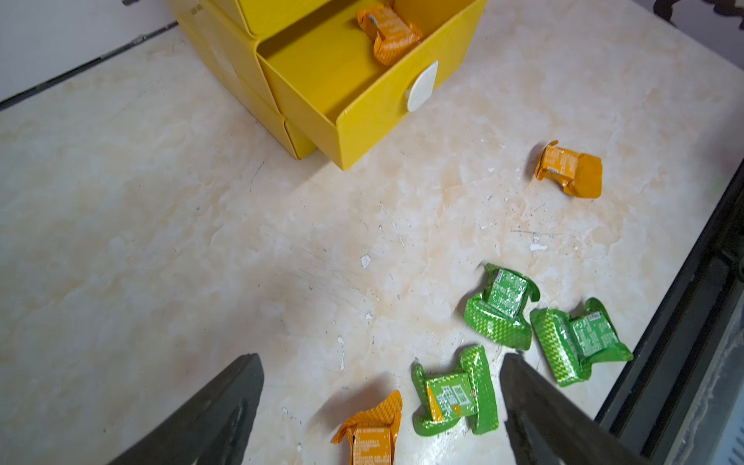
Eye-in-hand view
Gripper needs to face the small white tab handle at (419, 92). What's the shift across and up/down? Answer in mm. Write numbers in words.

Right forty millimetres, up eighty millimetres.

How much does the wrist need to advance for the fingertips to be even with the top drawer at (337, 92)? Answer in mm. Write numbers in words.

Two hundred twenty-one millimetres.

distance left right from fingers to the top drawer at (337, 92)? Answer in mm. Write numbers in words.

Left thirty-seven millimetres.

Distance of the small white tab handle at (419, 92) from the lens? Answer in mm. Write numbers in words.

Two hundred twenty-nine millimetres.

